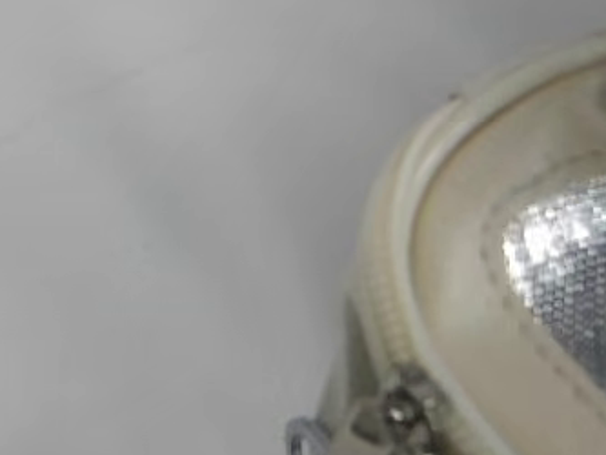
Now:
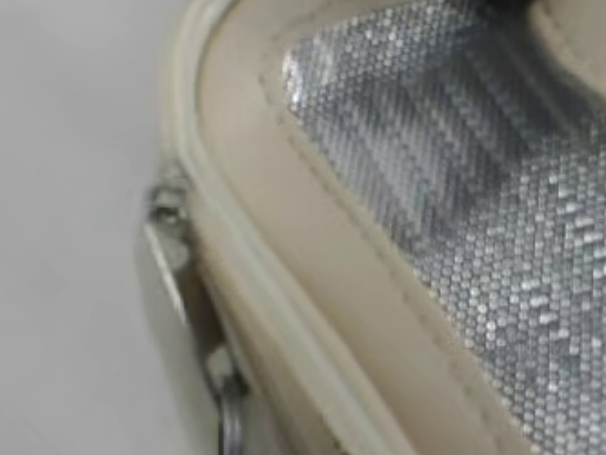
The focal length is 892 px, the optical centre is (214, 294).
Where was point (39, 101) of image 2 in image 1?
[122, 154]
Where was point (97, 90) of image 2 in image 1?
[183, 144]
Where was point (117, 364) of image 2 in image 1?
[206, 445]
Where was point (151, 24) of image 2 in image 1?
[241, 75]
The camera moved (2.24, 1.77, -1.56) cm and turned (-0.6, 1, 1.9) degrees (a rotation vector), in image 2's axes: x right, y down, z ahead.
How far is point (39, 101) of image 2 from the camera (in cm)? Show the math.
Same point in image 1: (122, 154)
Lens distortion: small
Corrected for the turn = (122, 154) rotated by (0.6, -1, -1.9) degrees = (101, 148)
Parallax in x = 101 - 39 = 62 px
Pixels from centre = 101 - 214 = -113 px
Depth = (focal length * move right - pixels from centre * move ahead) / parallax = (892 * 2.24 - (-113) * (-1.56)) / 62 = (1998.08 - 176.28) / 62 = 1821.8 / 62 = 29.4 cm
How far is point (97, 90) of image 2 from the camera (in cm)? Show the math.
Same point in image 1: (183, 144)
Lens distortion: small
Corrected for the turn = (183, 144) rotated by (0.6, -1, -1.9) degrees = (162, 136)
Parallax in x = 162 - 97 = 65 px
Pixels from centre = 162 - 214 = -52 px
Depth = (focal length * move right - pixels from centre * move ahead) / parallax = (892 * 2.24 - (-52) * (-1.56)) / 65 = (1998.08 - 81.12) / 65 = 1916.96 / 65 = 29.5 cm
